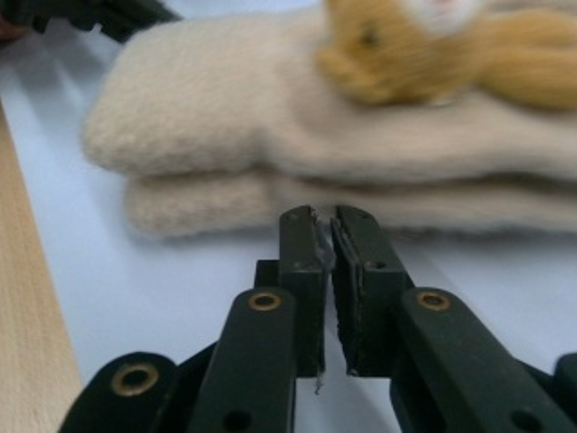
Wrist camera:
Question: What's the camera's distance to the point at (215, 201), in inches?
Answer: ~4.6 in

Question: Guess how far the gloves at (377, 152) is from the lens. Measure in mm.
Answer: ~114 mm

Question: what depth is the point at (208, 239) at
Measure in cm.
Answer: ~13.8 cm

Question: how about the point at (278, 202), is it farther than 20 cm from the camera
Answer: no

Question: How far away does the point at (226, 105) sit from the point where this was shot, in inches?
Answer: ~4.7 in

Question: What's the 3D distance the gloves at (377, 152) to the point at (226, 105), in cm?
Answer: ~4.8 cm

